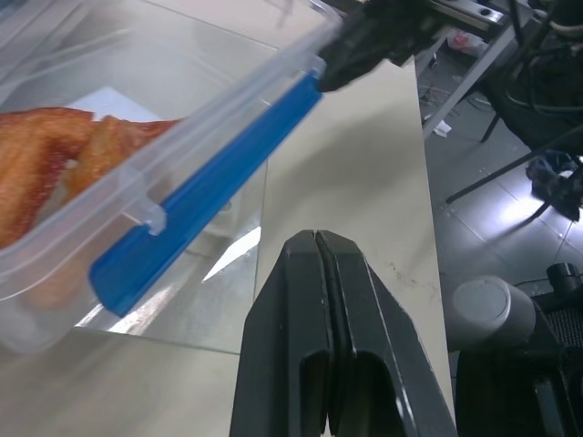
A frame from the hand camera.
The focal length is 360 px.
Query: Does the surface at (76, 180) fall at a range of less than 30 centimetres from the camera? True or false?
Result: True
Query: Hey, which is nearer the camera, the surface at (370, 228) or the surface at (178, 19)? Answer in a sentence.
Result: The surface at (370, 228) is nearer the lens.
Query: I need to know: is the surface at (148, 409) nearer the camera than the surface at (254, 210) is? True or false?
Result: True
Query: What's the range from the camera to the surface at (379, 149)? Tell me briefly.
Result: 28.7 centimetres or so.
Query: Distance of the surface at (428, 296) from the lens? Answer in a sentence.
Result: Its depth is about 22.6 centimetres.
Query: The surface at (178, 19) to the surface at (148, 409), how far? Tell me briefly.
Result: Around 29.1 centimetres.
